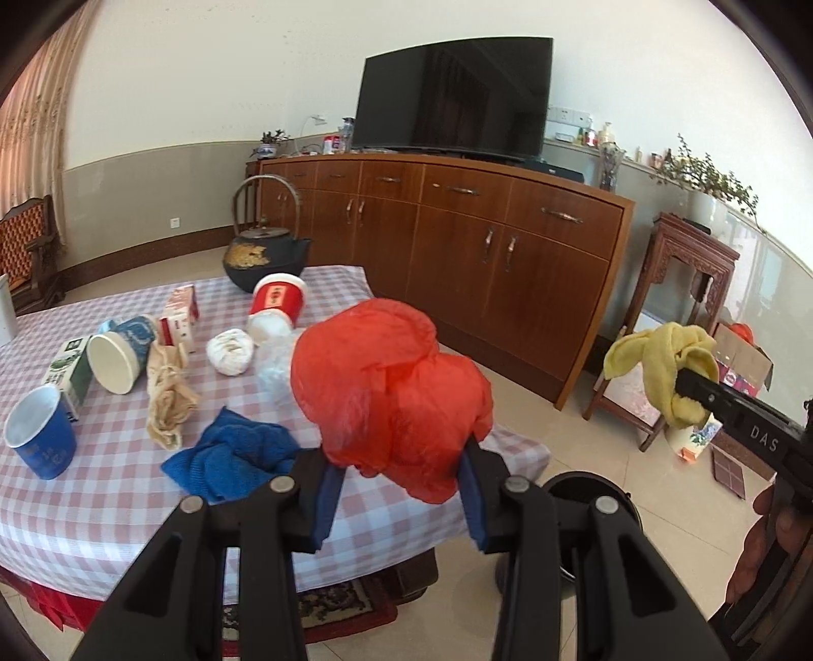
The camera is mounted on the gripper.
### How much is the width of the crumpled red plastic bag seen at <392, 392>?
6.5 cm.

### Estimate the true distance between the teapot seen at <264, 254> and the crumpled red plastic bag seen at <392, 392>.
41.4 cm.

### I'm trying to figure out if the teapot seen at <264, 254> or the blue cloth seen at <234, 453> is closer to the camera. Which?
The blue cloth.

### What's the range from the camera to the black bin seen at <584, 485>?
47.9 cm.

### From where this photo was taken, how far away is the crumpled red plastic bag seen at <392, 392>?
9.3 cm.

